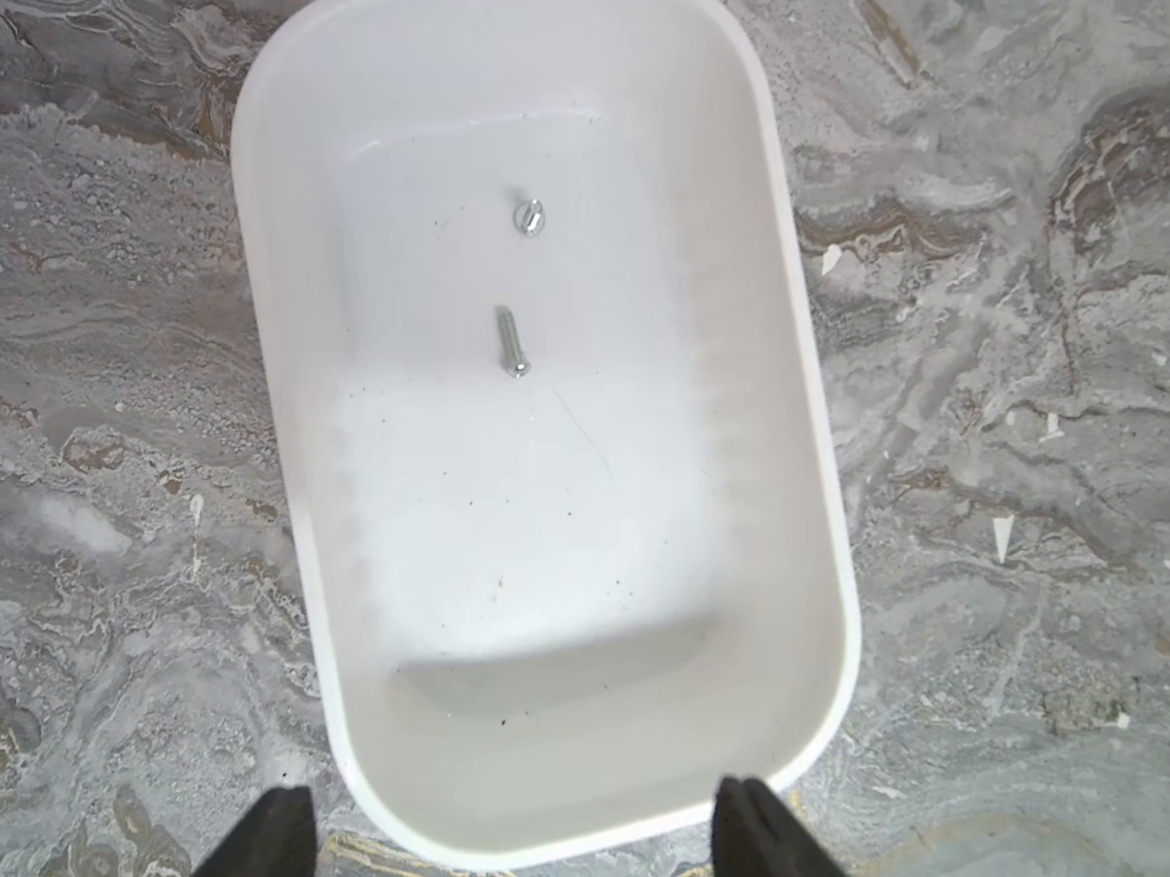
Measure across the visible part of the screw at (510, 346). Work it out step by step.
Actual size: about 2.6 cm
Opposite edges: (498, 308), (520, 377)
Size in the image = sqrt((520 - 498)^2 + (377 - 308)^2) = 72 px
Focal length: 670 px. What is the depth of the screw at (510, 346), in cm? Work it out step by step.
Distance = focal length * actual size / size in the image = 670 * 2.6 / 72 = 24.2 cm
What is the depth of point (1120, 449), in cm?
28.5
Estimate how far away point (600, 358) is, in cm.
25.8
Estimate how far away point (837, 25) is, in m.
0.274
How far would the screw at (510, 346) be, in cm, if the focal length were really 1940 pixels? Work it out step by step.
Distance = focal length * actual size / size in the image = 1940 * 2.6 / 72 = 70.1 cm
